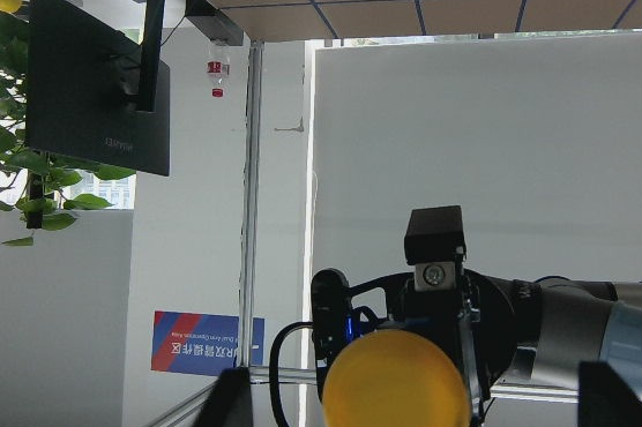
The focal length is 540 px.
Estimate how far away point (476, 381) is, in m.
0.237
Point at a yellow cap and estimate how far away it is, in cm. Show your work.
Pixel: (396, 403)
Opposite edges: (323, 395), (465, 395)
Size in pixels = 465 - 323 = 142 px
Physical size ≈ 3.4 cm
Depth = focal length * physical size / size in pixels = 540 * 3.4 / 142 = 12.9 cm
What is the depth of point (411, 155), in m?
2.571
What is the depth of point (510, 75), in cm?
253.0
